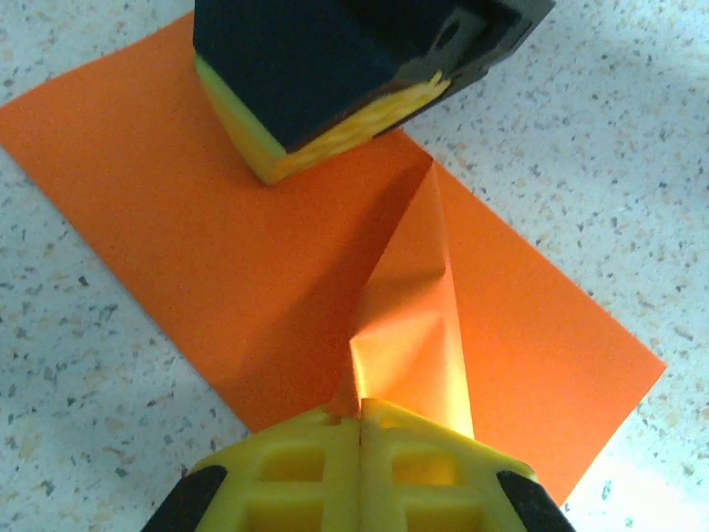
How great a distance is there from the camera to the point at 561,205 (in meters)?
0.144

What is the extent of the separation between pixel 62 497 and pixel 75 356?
0.034 metres

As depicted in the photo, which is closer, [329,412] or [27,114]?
[329,412]

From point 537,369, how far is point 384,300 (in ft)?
0.164

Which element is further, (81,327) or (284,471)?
(81,327)

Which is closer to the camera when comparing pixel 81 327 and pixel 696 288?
pixel 81 327

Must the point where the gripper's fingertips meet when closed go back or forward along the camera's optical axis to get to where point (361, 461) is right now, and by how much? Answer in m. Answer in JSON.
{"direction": "back", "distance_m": 0.027}

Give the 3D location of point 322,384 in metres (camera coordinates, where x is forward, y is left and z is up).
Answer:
(0.119, 0.009, -0.033)

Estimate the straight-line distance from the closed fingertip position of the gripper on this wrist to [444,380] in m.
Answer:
0.034

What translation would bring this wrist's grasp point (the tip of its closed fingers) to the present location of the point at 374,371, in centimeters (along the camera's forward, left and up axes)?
(2.1, -0.4, 0.6)

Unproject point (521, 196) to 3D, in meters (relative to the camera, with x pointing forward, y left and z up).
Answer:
(0.144, -0.056, 0.023)

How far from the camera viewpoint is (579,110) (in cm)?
15.8

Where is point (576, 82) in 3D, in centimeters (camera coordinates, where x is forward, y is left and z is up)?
(16.2, -8.4, 6.9)

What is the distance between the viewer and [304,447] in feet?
0.233

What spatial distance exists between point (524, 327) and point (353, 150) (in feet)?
0.256

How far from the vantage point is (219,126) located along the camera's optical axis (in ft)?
0.465

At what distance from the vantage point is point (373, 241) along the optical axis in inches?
5.28

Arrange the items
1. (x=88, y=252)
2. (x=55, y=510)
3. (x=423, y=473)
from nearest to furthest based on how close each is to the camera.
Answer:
(x=423, y=473) → (x=55, y=510) → (x=88, y=252)

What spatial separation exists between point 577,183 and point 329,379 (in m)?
0.107

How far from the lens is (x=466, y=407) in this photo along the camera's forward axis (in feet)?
0.395

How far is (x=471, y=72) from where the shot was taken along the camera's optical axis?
0.104 metres

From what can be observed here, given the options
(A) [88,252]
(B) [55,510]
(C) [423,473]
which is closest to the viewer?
(C) [423,473]

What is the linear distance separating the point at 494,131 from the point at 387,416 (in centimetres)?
11.1

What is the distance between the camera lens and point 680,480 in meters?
0.120

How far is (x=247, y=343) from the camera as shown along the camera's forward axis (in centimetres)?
12.1

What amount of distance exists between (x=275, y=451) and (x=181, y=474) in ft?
0.180

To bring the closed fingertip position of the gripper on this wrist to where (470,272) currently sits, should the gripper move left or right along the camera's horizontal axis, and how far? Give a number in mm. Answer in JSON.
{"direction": "right", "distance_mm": 35}
